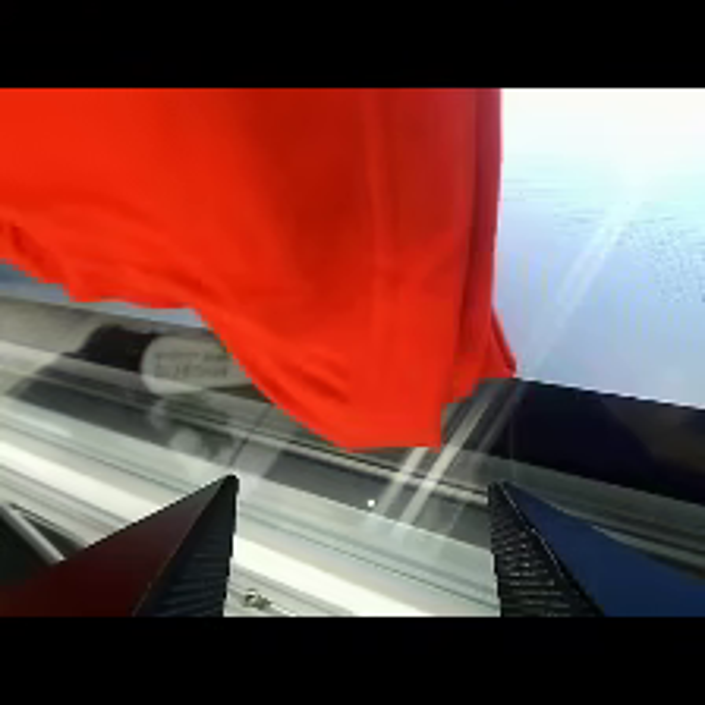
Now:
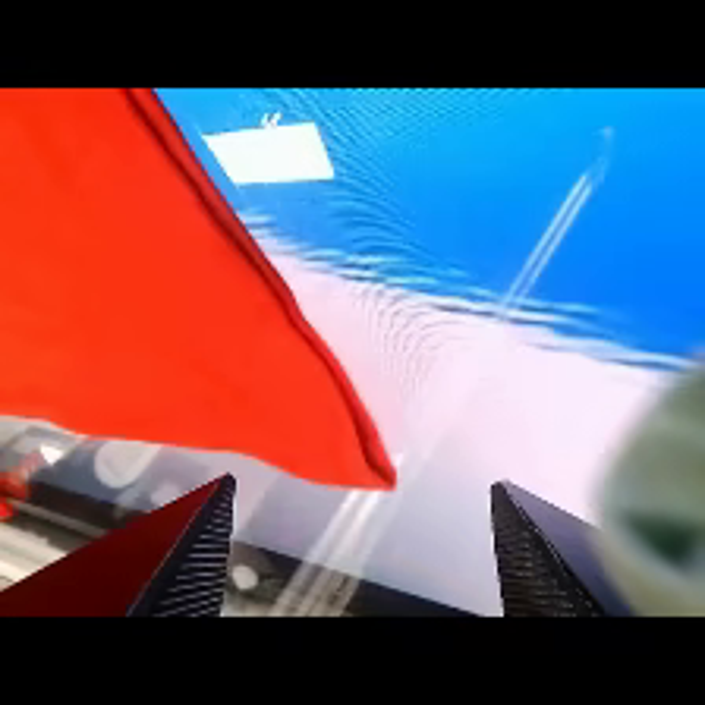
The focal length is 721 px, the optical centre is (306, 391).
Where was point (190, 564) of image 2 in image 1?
on the gripper
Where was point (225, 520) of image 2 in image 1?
on the gripper
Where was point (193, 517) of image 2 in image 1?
on the gripper
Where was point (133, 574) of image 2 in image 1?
on the gripper
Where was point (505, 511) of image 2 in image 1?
on the gripper
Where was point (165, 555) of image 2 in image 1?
on the gripper
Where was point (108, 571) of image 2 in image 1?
on the gripper
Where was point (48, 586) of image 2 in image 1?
on the gripper
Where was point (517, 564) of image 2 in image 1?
on the gripper
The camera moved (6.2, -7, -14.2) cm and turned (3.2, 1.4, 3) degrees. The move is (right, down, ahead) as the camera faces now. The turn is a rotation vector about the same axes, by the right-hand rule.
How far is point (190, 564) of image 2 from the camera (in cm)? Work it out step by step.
Match in image 1: it moves with the camera, so can't triangulate
Depth by eye: about 14.0 cm
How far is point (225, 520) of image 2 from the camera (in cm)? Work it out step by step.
Match in image 1: it moves with the camera, so can't triangulate
Depth by eye: about 16.1 cm
